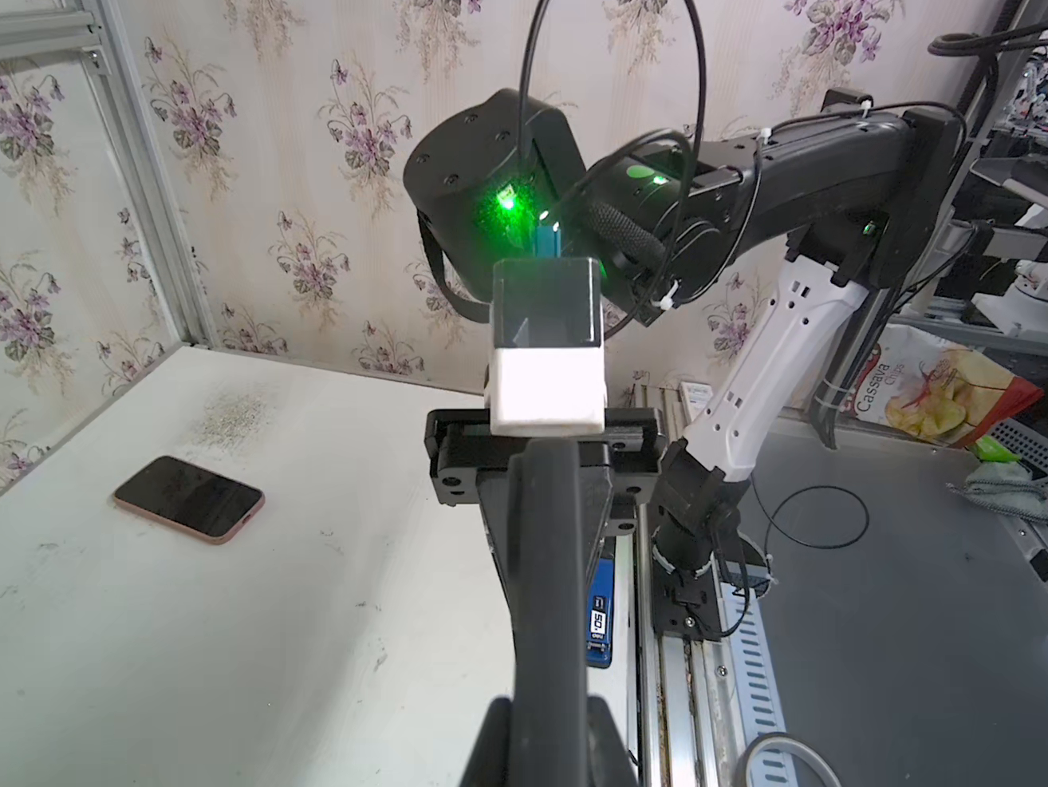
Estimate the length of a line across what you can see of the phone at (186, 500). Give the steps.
Physical size ~ 7.4 cm
Edge pixels: (176, 527), (200, 467)
Size in the image = sqrt((200 - 176)**2 + (527 - 467)**2) = 65 px
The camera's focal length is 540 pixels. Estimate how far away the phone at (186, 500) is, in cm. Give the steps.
Depth = focal length * physical size / size in the image = 540 * 7.4 / 65 = 61.5 cm
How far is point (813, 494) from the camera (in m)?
0.738
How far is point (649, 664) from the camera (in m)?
0.530
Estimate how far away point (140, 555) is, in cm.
56.2
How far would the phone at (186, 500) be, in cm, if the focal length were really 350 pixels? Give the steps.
Depth = focal length * physical size / size in the image = 350 * 7.4 / 65 = 39.8 cm
